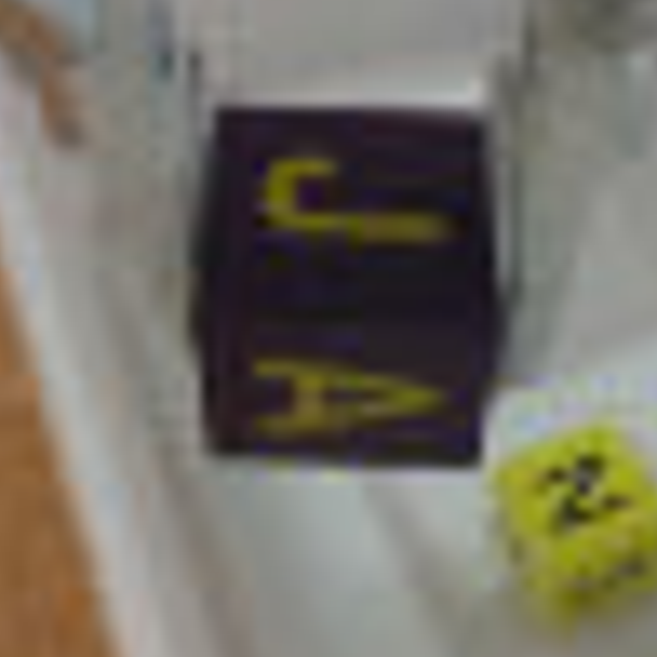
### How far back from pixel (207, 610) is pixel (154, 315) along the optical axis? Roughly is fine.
Something like 62 millimeters.

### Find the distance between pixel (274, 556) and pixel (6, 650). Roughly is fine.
I'd say 70 millimeters.

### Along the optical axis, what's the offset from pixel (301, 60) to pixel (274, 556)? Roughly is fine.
Around -102 millimeters, I think.

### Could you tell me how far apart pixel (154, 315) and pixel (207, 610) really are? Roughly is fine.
Close to 100 millimeters.

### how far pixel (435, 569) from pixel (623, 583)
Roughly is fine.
About 50 millimeters apart.

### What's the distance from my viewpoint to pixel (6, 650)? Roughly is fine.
Close to 361 millimeters.

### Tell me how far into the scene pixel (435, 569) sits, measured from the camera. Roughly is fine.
It's 370 millimeters away.

